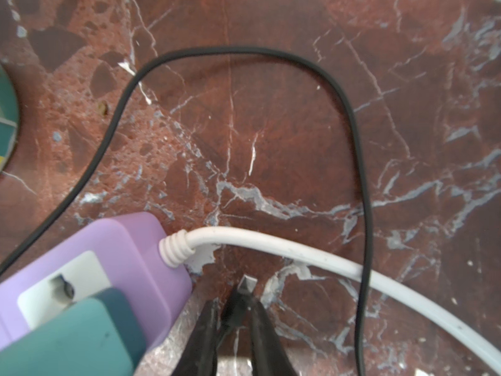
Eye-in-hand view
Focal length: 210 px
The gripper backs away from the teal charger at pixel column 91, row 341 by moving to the right.
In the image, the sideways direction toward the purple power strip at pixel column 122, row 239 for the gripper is left.
